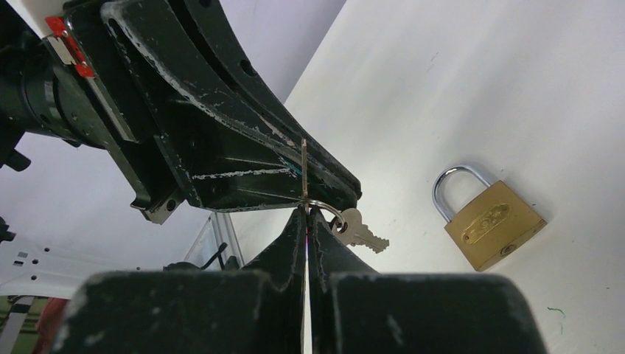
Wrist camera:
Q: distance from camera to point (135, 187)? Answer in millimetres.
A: 152 millimetres
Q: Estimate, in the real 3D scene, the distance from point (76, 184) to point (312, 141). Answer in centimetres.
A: 71.9 centimetres
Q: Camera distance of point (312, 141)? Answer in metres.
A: 0.149 metres
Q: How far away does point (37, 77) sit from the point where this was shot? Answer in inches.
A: 5.9 inches
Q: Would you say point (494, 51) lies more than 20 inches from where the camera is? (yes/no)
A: no
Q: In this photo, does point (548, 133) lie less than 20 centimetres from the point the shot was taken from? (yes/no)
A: no
